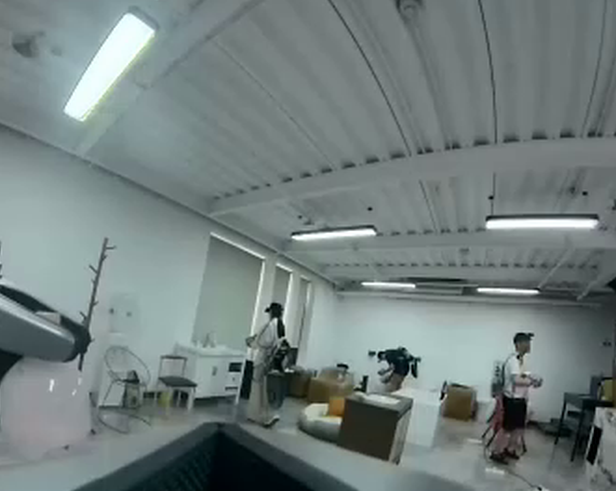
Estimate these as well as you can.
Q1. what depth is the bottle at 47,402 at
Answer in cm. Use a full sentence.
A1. Measured from the camera, the bottle at 47,402 is 12.0 centimeters away.

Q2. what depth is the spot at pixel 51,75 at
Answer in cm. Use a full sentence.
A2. Measured from the camera, the spot at pixel 51,75 is 154.1 centimeters away.

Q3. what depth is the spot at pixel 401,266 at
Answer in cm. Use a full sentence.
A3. Measured from the camera, the spot at pixel 401,266 is 591.6 centimeters away.

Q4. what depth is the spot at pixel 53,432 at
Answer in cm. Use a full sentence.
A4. Measured from the camera, the spot at pixel 53,432 is 11.6 centimeters away.

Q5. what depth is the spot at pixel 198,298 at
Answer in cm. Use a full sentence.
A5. Measured from the camera, the spot at pixel 198,298 is 381.3 centimeters away.

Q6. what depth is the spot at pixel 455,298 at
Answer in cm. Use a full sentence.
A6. Measured from the camera, the spot at pixel 455,298 is 581.2 centimeters away.

